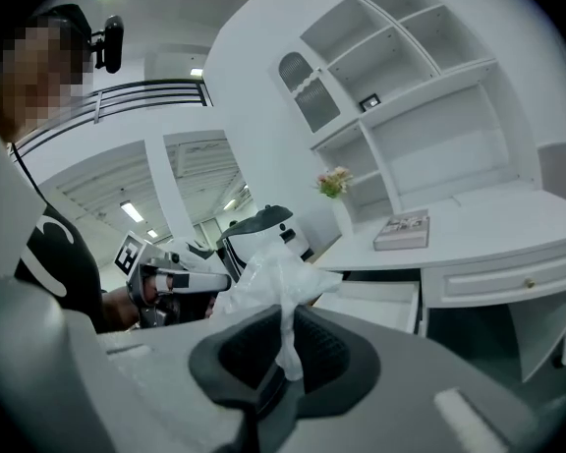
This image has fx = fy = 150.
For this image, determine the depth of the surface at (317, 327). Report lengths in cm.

8 centimeters

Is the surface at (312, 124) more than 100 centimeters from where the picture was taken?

no

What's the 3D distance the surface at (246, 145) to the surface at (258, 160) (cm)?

29 centimeters

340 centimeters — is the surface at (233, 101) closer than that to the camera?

yes

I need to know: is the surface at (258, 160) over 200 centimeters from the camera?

no

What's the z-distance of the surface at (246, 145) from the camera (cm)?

162 centimeters

